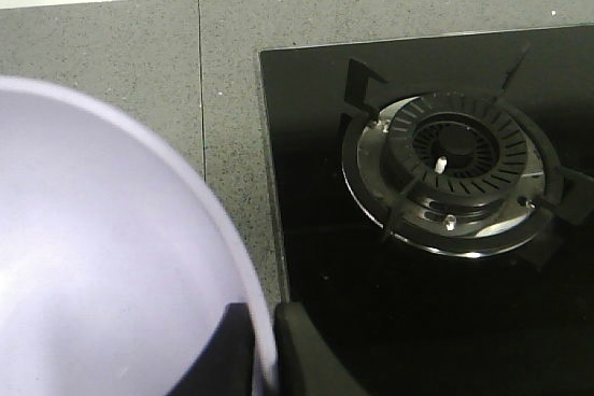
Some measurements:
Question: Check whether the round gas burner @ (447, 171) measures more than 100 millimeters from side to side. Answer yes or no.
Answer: yes

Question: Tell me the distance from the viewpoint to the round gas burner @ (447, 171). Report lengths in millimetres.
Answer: 426 millimeters

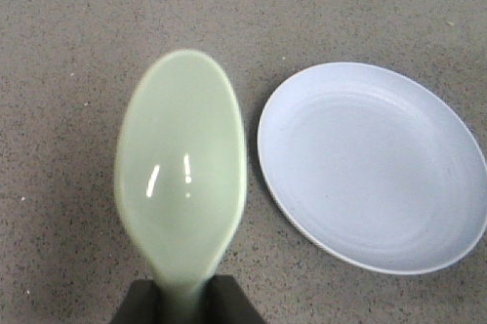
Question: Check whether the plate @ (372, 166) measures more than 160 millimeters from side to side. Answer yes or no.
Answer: yes

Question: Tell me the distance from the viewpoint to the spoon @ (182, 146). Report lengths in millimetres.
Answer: 123 millimeters

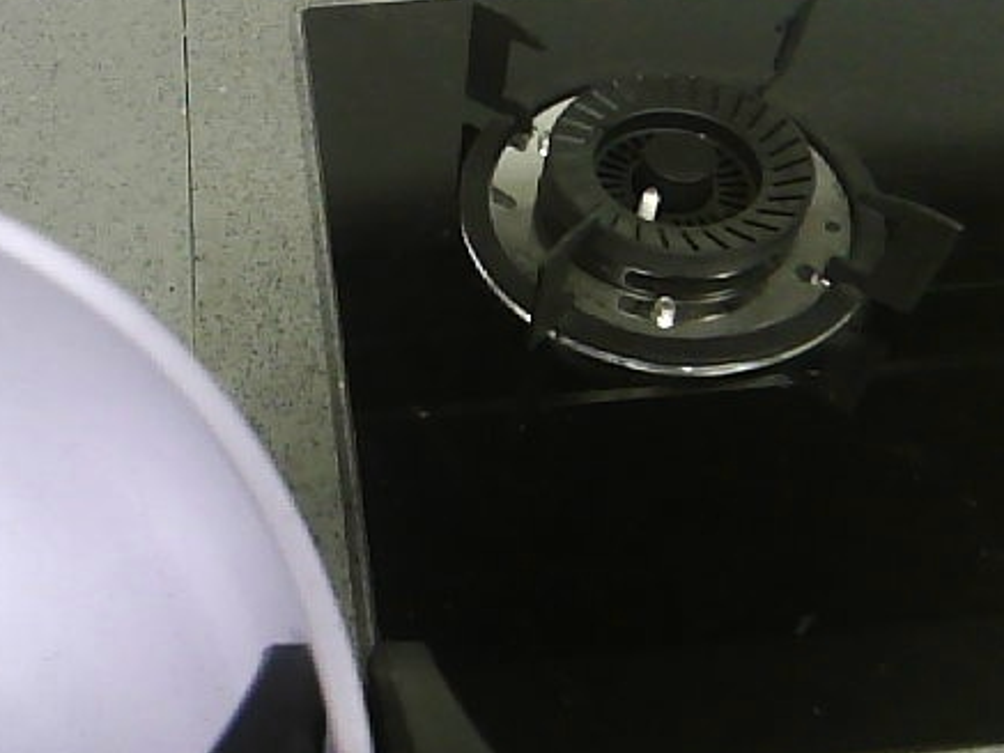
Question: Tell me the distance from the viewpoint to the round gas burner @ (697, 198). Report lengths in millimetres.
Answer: 466 millimeters

